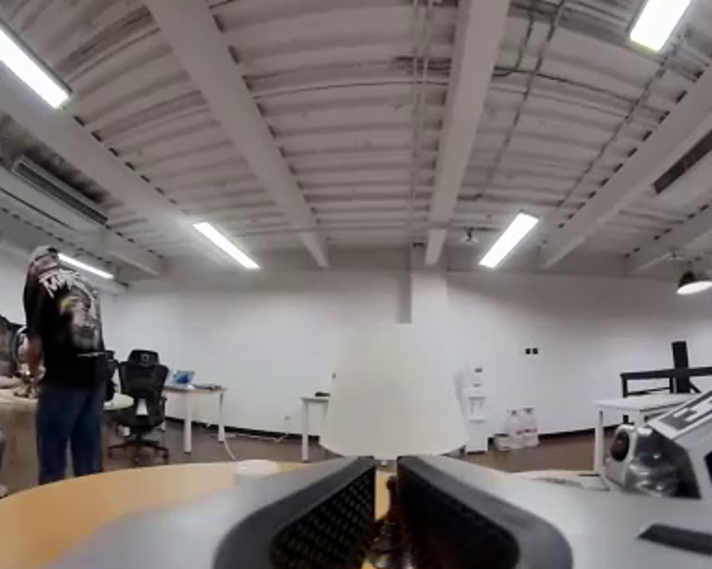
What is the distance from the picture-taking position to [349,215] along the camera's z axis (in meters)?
3.490

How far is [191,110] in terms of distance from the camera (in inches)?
77.83

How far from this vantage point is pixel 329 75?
1751mm

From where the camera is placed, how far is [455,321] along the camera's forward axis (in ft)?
12.361

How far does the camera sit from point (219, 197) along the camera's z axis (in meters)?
3.143

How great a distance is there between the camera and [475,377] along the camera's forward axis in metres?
3.211

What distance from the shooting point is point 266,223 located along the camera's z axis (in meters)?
3.690

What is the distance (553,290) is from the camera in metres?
3.697

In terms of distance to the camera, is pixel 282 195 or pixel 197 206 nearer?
pixel 282 195

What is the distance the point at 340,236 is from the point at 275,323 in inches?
63.73

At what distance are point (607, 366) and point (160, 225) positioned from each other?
660.3 cm

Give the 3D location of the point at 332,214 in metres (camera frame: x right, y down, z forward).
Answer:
(-0.289, -0.879, 3.469)

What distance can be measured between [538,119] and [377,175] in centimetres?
153.2

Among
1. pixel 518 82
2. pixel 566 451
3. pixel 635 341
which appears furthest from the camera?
pixel 635 341

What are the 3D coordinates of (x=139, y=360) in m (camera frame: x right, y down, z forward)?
(-2.179, 0.696, 2.385)

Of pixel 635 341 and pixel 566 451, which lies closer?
pixel 566 451

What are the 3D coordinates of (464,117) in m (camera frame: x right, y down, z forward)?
(0.676, -1.104, 1.631)

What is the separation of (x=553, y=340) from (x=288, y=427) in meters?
4.132

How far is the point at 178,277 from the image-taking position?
4.557 meters

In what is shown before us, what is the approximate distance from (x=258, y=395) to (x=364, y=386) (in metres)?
4.134

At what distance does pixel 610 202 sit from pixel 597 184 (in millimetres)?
253

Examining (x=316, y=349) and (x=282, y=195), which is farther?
(x=316, y=349)

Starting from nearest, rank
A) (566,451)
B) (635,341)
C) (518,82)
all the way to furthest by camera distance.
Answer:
(518,82) < (566,451) < (635,341)
